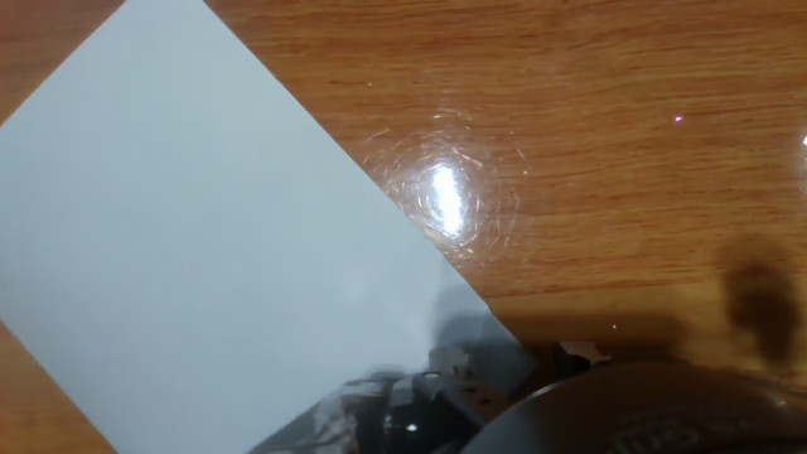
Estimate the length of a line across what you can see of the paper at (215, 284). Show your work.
True size ≈ 17.6 cm
Edges: (35, 93), (321, 396)
Apparent size = √((321 - 35)² + (396 - 93)²) = 417 px
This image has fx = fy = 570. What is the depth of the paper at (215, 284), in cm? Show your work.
Depth = focal length · true size / apparent size = 570 · 17.6 / 417 = 24.1 cm
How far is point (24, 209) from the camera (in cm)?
24.0
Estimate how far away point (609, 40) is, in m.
0.228
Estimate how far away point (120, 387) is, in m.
0.233
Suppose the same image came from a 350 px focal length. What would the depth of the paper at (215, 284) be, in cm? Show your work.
Depth = focal length · true size / apparent size = 350 · 17.6 / 417 = 14.8 cm
